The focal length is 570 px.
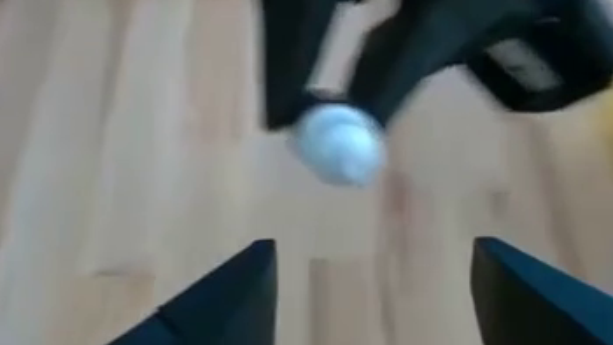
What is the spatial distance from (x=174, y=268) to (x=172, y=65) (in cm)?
15.5

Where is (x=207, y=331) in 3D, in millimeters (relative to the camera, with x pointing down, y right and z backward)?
(19, -12, -70)

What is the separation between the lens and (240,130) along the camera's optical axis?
38.7 cm

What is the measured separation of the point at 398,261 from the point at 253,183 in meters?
0.104

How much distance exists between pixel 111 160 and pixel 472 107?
254mm

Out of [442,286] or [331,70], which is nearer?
[442,286]

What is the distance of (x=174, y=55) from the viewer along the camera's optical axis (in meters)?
0.418

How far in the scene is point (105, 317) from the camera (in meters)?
0.314

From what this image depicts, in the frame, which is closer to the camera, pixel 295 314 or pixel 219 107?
pixel 295 314

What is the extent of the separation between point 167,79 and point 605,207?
316mm

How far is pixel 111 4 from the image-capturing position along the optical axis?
0.439 metres

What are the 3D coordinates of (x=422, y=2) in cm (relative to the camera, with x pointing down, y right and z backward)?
(-5.5, 3.8, -18.2)

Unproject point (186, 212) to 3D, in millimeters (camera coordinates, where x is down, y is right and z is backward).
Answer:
(25, -73, -351)

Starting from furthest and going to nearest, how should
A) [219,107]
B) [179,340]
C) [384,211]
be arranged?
[219,107], [384,211], [179,340]

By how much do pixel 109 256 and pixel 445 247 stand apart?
0.201 m

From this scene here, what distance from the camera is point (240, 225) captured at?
350 millimetres

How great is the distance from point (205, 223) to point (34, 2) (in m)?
0.228

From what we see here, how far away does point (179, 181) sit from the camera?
14.26 inches

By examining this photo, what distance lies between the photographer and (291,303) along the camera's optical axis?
1.071 feet

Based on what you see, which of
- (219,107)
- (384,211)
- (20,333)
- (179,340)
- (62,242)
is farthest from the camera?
(219,107)

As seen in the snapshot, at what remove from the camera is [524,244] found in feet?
1.178

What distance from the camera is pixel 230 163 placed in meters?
0.373
